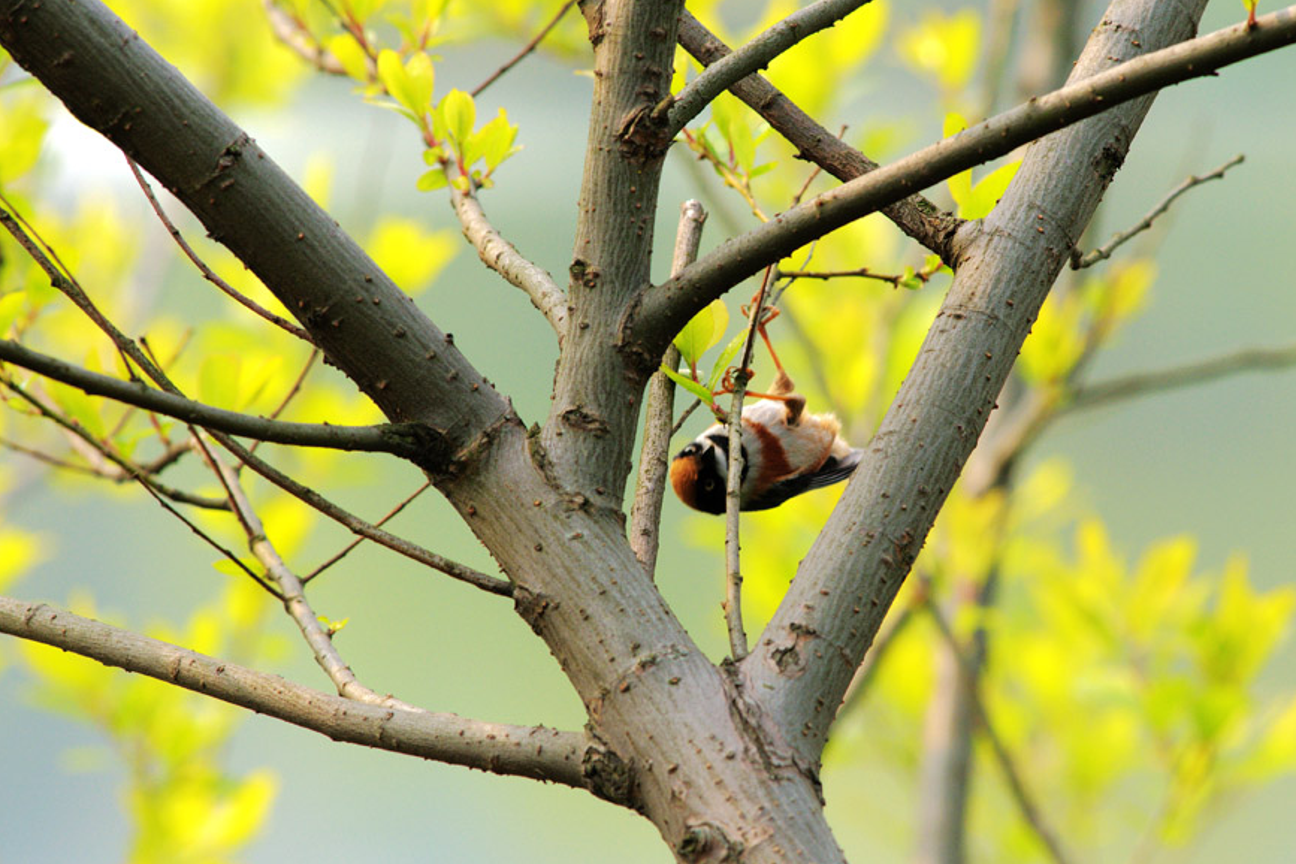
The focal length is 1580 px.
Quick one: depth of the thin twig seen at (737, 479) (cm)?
53.3 cm
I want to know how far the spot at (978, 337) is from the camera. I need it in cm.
52.5 cm
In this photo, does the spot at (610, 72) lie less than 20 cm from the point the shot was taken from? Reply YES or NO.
NO
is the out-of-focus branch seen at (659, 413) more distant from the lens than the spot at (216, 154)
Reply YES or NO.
YES
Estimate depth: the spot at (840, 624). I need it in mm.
494 mm
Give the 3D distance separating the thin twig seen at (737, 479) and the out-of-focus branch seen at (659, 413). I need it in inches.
2.5 in
